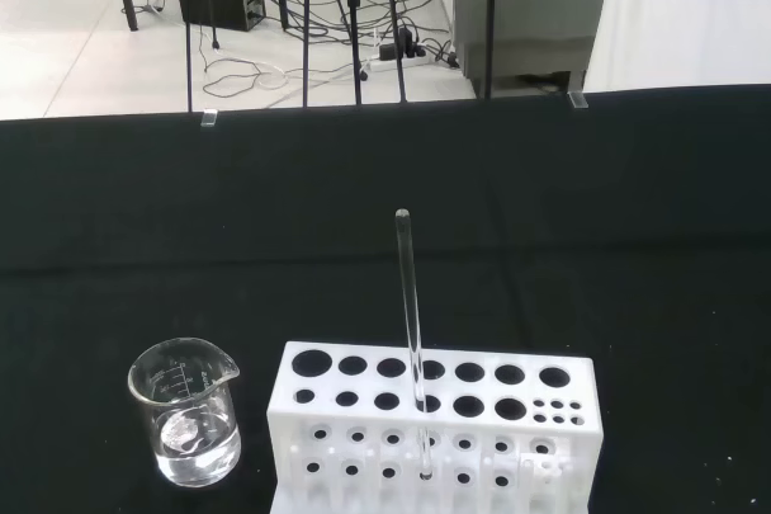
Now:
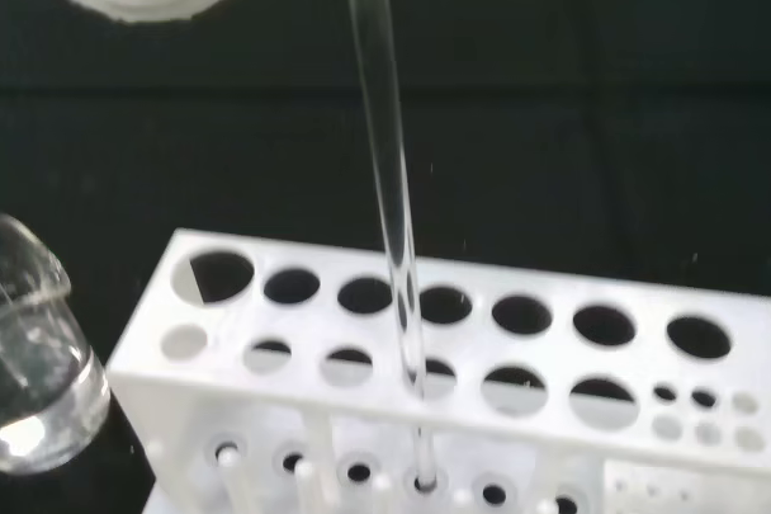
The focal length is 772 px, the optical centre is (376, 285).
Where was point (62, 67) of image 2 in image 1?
[166, 251]
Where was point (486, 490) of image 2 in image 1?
[459, 476]
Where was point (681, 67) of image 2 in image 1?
[558, 234]
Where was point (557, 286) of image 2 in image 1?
[485, 357]
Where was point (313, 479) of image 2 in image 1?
[374, 458]
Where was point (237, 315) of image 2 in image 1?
[327, 381]
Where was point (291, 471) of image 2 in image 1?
[350, 475]
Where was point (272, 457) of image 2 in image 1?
[339, 467]
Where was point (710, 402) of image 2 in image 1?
[559, 406]
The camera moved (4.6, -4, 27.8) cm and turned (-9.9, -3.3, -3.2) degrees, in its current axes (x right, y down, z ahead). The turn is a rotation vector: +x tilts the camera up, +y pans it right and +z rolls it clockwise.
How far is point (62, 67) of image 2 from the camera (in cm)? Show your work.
Same point in image 1: (166, 251)
Lens distortion: small
Corrected for the turn = (166, 251) rotated by (9.9, 3.3, 3.2) degrees = (215, 106)
Disparity in x = 215 - 62 = 153 px
Pixels from centre = 215 - 376 = -161 px
Depth = (focal length · move right - pixels from centre · move ahead) / disparity = (772 · 4.6 - (-161) · 27.8) / 153 = (3551.2 - (-4475.8)) / 153 = 8027 / 153 = 52.5 cm
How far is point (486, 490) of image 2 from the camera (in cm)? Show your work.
Same point in image 1: (459, 476)
Lens distortion: small
Corrected for the turn = (459, 476) rotated by (9.9, 3.3, 3.2) degrees = (495, 345)
Disparity in y = 345 - 490 = -145 px
Pixels from centre = 345 - 285 = 60 px
Depth = (focal length · move down - pixels from centre · move ahead) / disparity = (772 · (-4) - 60 · 27.8) / (-145) = (-3088 - 1668) / (-145) = -4756 / (-145) = 32.8 cm
